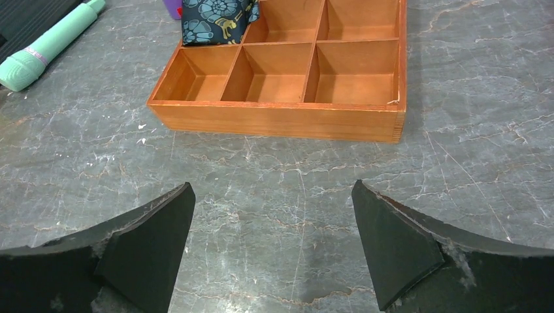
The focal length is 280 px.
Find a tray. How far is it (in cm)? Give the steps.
Position in the image: (308, 81)
Edge pixels: (163, 71), (406, 71)
Span in the image = 406 - 163 = 243 px
True span ~ 25.7 cm
Distance = focal length * true span / span in the image = 280 * 25.7 / 243 = 29.6 cm
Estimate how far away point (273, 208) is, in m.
0.262
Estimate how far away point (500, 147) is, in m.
0.242
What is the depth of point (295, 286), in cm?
22.4
